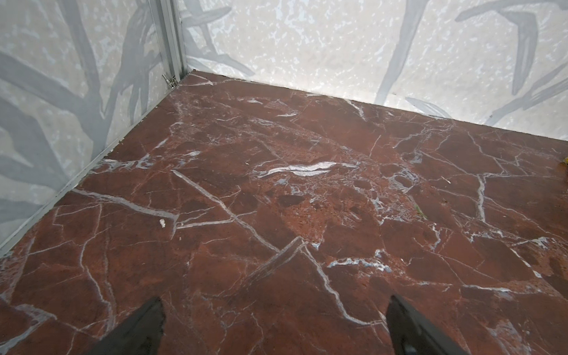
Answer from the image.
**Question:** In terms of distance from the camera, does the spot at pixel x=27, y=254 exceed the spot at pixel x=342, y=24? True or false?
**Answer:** false

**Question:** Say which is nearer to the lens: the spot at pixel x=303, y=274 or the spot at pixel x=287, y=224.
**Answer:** the spot at pixel x=303, y=274

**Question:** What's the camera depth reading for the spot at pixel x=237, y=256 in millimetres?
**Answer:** approximately 188 mm

